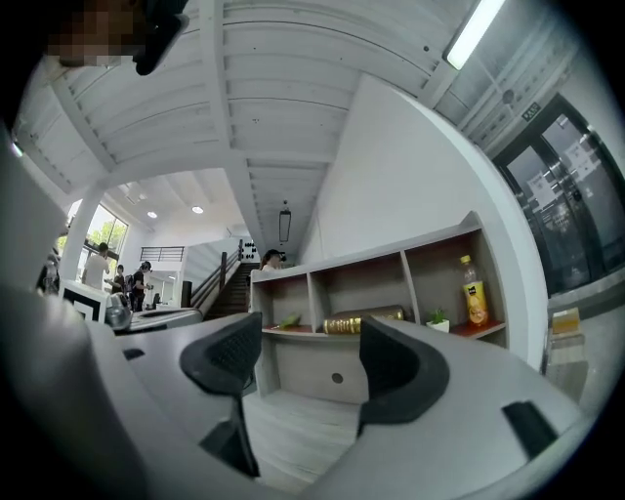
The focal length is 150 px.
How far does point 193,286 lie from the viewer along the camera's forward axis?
2681mm

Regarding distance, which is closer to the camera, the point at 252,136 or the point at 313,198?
the point at 252,136

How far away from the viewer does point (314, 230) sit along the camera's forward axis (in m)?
2.659

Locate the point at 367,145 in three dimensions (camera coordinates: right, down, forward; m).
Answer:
(0.425, -0.776, 0.978)

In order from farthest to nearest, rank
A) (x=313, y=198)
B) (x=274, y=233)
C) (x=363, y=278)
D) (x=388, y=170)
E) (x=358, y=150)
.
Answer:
(x=274, y=233), (x=313, y=198), (x=358, y=150), (x=388, y=170), (x=363, y=278)

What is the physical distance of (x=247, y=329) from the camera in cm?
7.4

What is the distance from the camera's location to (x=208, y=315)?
2864 millimetres

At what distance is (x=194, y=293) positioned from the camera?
260.9 cm

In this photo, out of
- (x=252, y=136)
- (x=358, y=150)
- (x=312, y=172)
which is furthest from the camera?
(x=312, y=172)

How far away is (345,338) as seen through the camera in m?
0.479

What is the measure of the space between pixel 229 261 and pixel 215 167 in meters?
4.224

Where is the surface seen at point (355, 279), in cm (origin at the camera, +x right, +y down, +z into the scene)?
(16.7, 13.4, 54.9)

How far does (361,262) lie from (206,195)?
190.70 inches

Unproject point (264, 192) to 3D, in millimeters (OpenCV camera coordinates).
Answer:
(-804, -866, 2308)

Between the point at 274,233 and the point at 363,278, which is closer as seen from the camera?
the point at 363,278

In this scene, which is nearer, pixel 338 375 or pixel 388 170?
pixel 338 375

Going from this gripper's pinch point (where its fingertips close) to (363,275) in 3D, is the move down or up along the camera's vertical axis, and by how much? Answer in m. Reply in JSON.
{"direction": "down", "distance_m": 0.064}

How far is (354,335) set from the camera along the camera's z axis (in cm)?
35.5

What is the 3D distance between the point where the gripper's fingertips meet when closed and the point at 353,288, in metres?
0.482

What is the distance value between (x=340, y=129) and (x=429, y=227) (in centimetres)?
153.7

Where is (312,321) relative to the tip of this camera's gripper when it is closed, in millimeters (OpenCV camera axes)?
(8, 198, 344)

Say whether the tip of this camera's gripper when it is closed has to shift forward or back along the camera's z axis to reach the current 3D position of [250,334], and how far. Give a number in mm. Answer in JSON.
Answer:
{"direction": "back", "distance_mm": 30}

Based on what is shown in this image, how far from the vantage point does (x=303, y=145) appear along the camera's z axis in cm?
159.5

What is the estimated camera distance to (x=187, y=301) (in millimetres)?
2241

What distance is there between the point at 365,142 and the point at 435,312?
3.984ft

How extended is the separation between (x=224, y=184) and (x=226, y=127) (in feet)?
9.330

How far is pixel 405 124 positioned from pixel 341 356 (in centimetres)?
116.7
